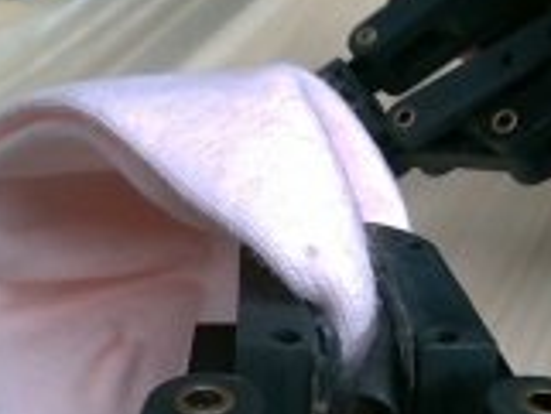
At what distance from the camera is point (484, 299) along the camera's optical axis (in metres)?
0.228

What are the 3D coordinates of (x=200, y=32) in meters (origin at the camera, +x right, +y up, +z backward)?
(-0.024, 0.054, -0.235)

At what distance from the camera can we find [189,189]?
0.091 metres

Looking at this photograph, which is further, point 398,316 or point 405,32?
point 405,32

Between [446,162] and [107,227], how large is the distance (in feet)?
0.267

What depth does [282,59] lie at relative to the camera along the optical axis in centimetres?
24.4

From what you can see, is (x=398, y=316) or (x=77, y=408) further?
(x=77, y=408)

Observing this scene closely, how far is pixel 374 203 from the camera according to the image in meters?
0.111

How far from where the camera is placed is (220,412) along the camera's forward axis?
69 mm

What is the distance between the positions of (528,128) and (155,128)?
9.1cm

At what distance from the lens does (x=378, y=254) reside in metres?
0.099

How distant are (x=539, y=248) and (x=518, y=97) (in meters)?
0.103

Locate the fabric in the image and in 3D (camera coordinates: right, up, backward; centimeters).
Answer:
(176, 251), at (-1.7, -0.8, -12.6)

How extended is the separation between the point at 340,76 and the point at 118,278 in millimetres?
80

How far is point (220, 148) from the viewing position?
0.094 metres

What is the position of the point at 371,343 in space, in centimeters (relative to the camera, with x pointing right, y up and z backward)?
(1.2, -1.7, -9.1)

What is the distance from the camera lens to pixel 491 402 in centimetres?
7.1

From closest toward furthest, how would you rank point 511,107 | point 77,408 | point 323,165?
1. point 323,165
2. point 77,408
3. point 511,107
